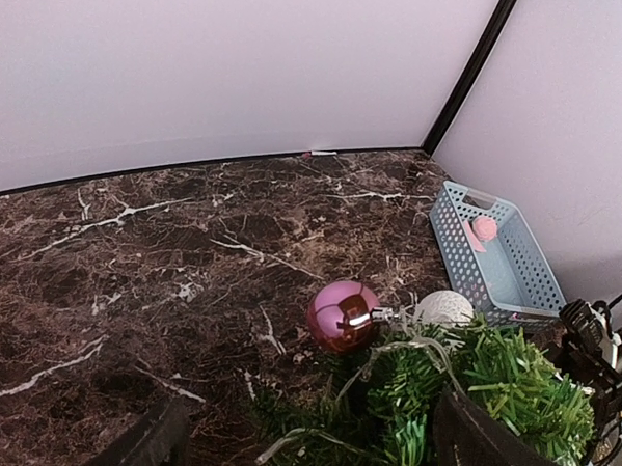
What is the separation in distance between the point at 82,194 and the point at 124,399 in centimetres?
32.2

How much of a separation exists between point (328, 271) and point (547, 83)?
0.680m

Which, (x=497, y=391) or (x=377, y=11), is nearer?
(x=497, y=391)

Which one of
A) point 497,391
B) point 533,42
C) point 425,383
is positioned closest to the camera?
point 497,391

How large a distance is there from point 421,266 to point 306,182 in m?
0.255

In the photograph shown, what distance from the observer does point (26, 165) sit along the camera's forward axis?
17.08 inches

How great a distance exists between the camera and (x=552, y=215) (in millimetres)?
719

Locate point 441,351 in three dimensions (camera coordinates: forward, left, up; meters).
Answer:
(0.158, -0.063, -0.057)

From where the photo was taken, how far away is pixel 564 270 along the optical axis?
70.9 cm

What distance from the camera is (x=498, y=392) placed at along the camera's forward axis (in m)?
0.131

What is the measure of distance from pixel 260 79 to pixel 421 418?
566 millimetres

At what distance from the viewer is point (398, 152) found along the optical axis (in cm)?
86.1

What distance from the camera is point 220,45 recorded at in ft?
1.585

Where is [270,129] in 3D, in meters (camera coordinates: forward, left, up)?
(0.664, 0.078, 0.199)

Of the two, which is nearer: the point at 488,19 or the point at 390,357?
the point at 390,357

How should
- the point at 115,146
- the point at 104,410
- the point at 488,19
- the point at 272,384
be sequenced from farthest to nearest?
the point at 488,19, the point at 115,146, the point at 272,384, the point at 104,410

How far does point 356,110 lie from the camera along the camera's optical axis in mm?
741

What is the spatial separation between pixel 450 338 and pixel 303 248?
37.8cm

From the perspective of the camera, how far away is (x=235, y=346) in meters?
0.394

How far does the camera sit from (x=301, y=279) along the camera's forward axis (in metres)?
0.494

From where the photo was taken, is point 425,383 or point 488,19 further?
point 488,19

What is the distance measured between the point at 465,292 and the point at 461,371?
422mm

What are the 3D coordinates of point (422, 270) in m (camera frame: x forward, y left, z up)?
(0.584, -0.189, -0.064)
